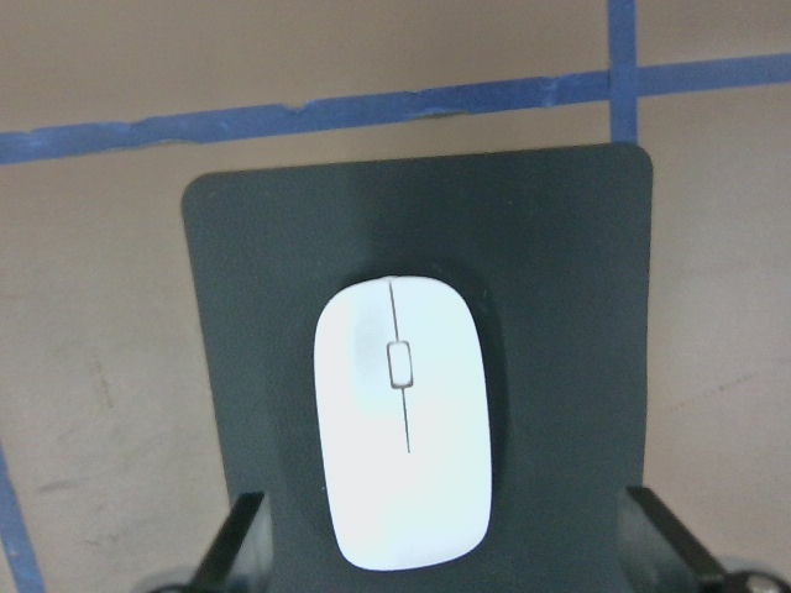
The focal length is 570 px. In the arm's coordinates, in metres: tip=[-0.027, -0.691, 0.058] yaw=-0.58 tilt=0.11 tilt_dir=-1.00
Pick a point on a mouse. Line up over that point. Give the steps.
Mouse: at (402, 408)
Going straight down, the gripper lands at: (421, 448)
Offset right in the image ≈ -0.007 m
Offset up in the image ≈ 0.016 m
Image right, in the arm's axes = (cos(yaw), sin(yaw)) = (cos(-0.58), sin(-0.58)) = (0.836, -0.548)
Image up, in the arm's axes = (-sin(yaw), cos(yaw)) = (0.548, 0.836)
Move = offset right × image right + offset up × image up = -0.007 × (0.836, -0.548) + 0.016 × (0.548, 0.836) = (0.003, 0.017) m
New position = tip + move = (-0.027, -0.691) + (0.003, 0.017) = (-0.024, -0.674) m
Length of the move = √(0.003² + 0.017²) = 0.017 m
Lined up already (within 0.02 m)? 0.017 < 0.02, so yes
